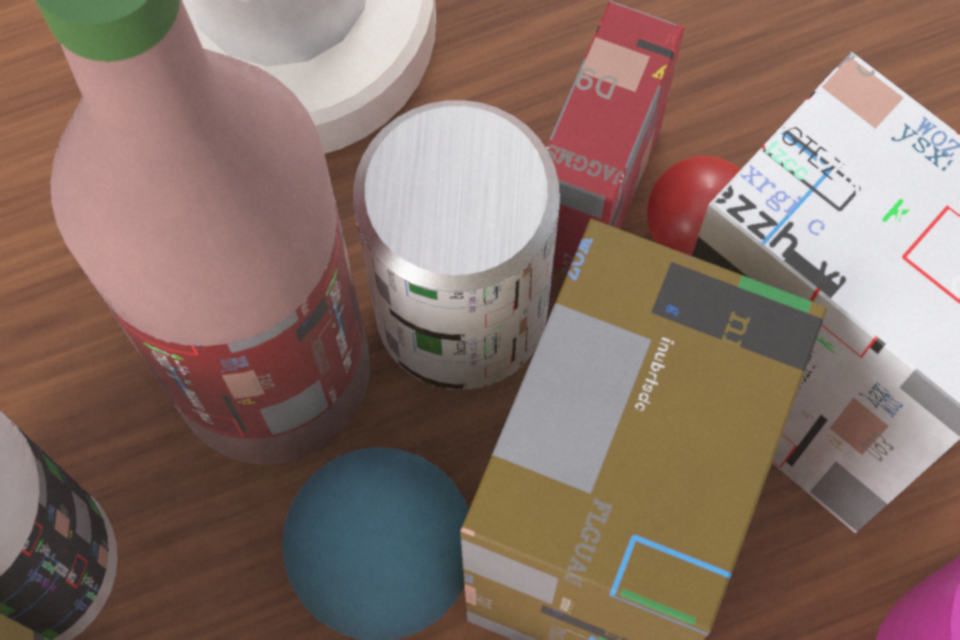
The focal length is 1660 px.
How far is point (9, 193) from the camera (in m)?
0.660
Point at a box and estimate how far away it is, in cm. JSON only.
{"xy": [634, 447], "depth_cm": 45.0}
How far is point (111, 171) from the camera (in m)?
0.415
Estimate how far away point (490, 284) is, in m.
0.522
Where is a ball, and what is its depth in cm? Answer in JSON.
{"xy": [376, 544], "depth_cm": 54.8}
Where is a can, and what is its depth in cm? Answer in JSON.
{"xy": [458, 241], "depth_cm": 52.2}
